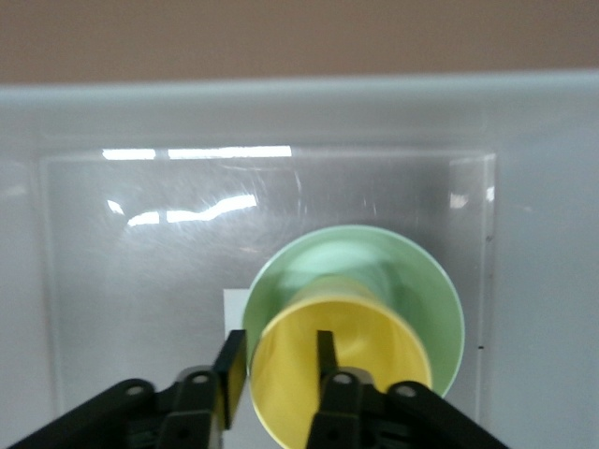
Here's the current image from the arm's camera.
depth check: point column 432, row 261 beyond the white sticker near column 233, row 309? no
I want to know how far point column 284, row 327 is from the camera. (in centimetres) 20.2 centimetres
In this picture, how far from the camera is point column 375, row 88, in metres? 0.141 metres
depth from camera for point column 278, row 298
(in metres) 0.223 metres
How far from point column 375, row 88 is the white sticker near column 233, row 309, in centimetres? 16.3 centimetres
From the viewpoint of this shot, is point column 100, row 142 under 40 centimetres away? yes
